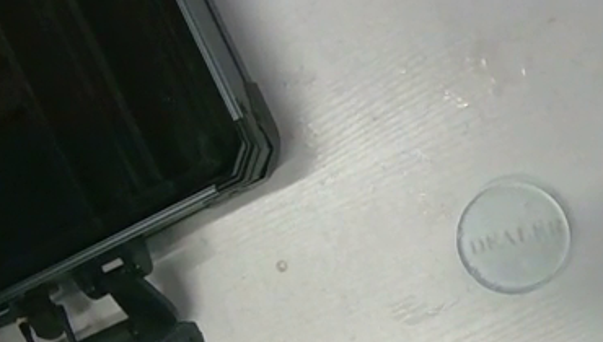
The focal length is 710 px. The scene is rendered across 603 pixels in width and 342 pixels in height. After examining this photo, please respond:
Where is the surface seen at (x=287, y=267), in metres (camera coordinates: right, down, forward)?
(-0.006, 0.053, 0.390)

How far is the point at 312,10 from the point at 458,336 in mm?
187

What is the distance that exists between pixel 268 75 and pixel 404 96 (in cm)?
7.4

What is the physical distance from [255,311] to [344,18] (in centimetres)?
16.4

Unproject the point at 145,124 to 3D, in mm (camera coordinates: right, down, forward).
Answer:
(-77, -22, 384)

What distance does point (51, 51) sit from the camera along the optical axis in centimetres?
40.0

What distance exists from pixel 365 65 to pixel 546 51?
0.09m

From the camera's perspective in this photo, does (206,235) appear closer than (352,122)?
No

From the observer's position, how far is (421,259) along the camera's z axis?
368mm

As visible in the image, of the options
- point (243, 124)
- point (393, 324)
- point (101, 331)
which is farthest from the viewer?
point (101, 331)

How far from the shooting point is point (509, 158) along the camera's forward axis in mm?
353

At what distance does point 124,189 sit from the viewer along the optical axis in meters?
0.39

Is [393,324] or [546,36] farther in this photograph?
[393,324]

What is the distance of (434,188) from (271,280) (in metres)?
0.10

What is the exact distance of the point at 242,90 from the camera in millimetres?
355

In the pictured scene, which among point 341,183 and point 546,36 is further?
point 341,183

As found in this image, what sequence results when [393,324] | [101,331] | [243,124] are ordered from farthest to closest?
[101,331], [393,324], [243,124]

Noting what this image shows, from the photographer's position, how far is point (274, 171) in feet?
1.22

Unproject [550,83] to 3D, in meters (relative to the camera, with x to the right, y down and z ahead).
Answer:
(0.125, -0.044, 0.347)

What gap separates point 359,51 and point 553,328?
0.577 ft

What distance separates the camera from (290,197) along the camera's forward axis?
0.39 metres

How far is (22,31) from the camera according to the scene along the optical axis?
40.5 cm

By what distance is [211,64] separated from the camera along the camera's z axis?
0.34m
